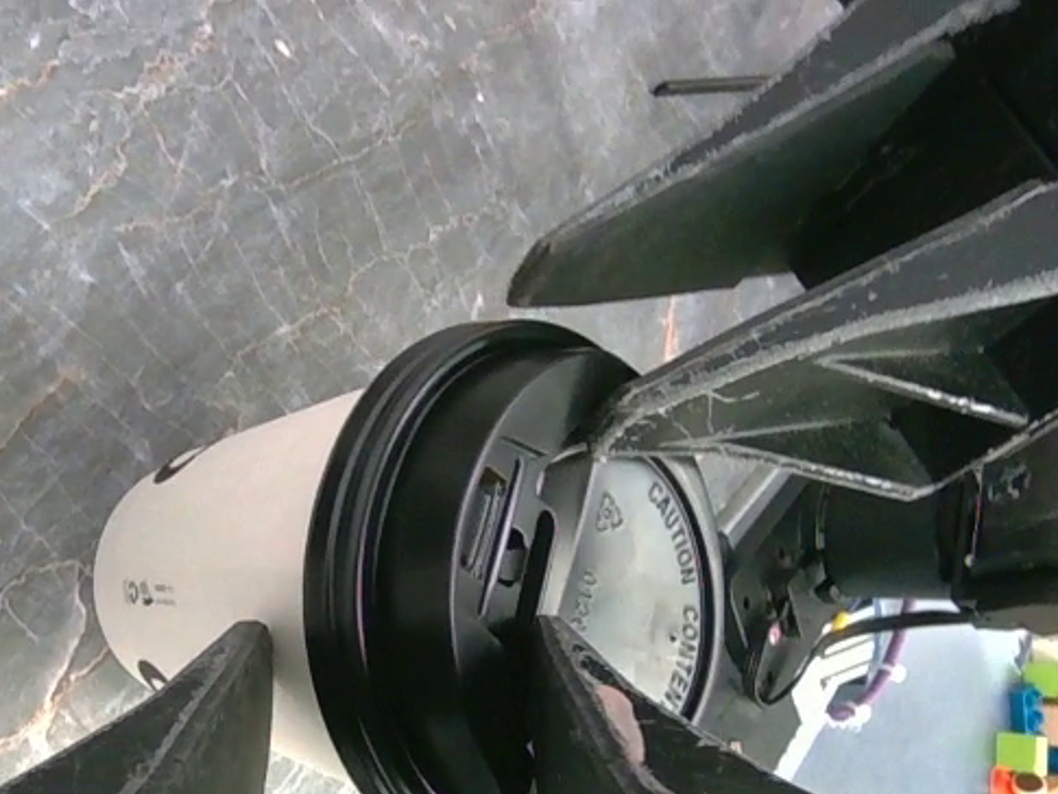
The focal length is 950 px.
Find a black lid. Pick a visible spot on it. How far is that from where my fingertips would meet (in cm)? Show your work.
Where the fingertips would meet: pixel (395, 642), depth ≈ 14.9 cm
Black lid: pixel (441, 522), depth ≈ 12.3 cm
Ahead = object depth − fingertip depth = 12.3 − 14.9 = -2.6 cm
Right of the fingertips ≈ 0.6 cm
Down from the fingertips ≈ -1.9 cm
Straight-line distance = √(ahead² + right² + down²) = √((-2.6)² + 0.6² + (-1.9)²) = 3.3 cm
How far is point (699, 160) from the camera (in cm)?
15.1
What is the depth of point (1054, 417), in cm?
16.3
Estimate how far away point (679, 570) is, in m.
0.17
